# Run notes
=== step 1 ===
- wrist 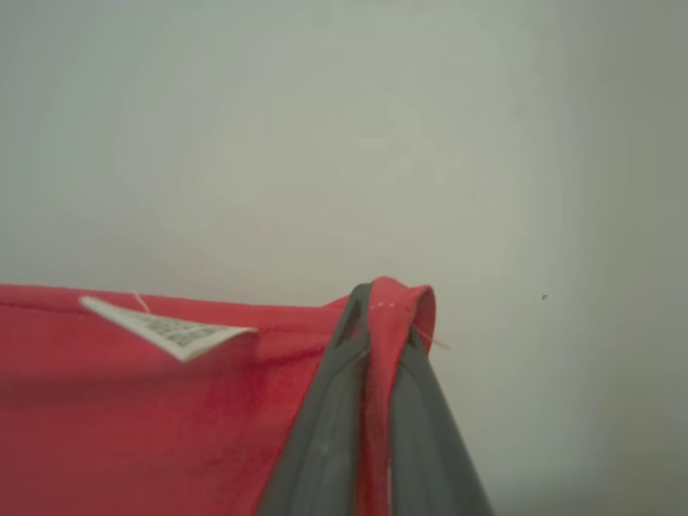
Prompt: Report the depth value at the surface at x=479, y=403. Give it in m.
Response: roughly 0.371 m

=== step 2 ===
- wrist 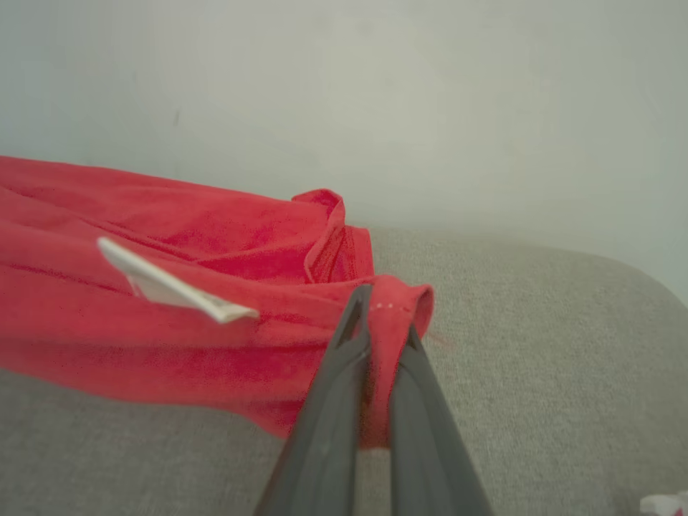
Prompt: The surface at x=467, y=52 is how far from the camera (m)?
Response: roughly 0.308 m

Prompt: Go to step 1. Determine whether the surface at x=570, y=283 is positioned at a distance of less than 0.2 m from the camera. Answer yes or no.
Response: no

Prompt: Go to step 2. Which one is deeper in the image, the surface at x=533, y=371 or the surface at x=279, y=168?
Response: the surface at x=279, y=168

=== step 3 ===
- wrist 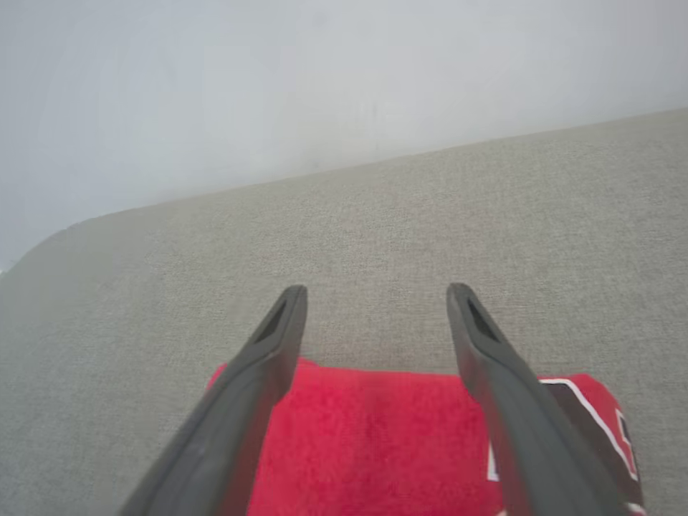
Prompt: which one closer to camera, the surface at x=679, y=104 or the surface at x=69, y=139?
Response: the surface at x=679, y=104

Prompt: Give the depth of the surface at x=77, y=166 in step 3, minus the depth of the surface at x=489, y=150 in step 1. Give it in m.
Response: 0.342 m

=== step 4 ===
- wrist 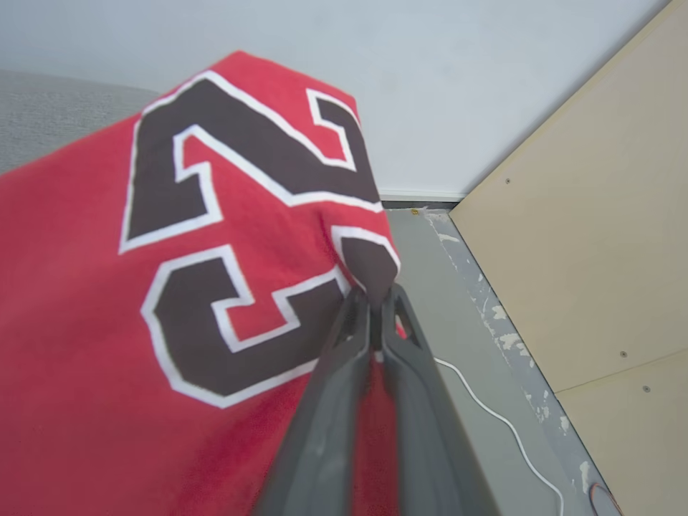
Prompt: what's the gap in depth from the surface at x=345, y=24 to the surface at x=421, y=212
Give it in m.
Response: roughly 0.541 m

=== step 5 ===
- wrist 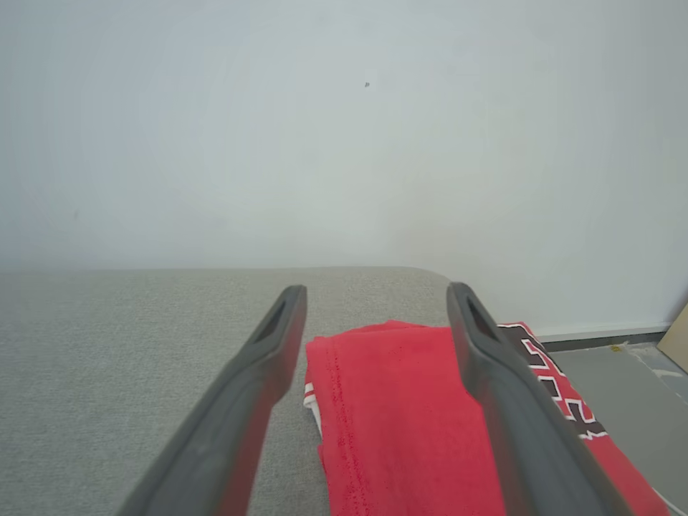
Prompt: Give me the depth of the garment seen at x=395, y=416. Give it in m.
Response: roughly 0.185 m

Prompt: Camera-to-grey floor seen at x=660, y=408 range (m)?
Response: roughly 0.656 m

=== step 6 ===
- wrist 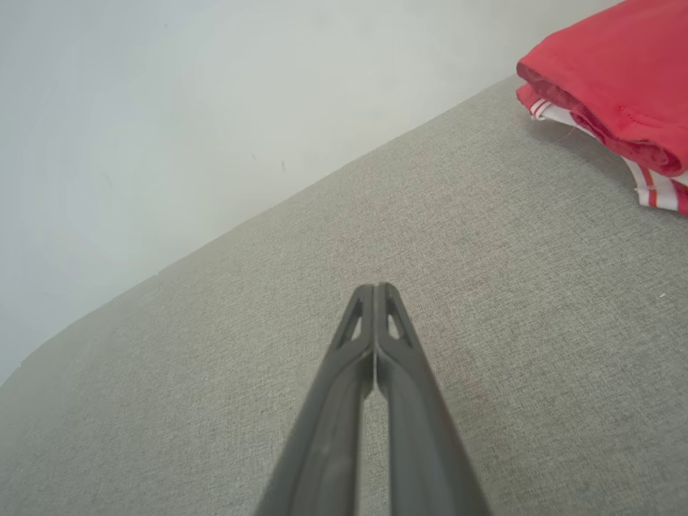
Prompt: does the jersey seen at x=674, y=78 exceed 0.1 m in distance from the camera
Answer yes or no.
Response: yes

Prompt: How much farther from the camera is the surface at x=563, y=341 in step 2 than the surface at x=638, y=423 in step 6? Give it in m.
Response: 0.086 m

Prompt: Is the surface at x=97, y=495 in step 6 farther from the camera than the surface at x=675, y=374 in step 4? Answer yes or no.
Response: no

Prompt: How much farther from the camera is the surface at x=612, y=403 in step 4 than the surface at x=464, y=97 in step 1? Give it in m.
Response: 0.387 m

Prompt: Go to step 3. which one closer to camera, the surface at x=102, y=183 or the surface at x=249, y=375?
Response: the surface at x=249, y=375

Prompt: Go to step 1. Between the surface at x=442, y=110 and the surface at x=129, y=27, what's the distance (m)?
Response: roughly 0.287 m

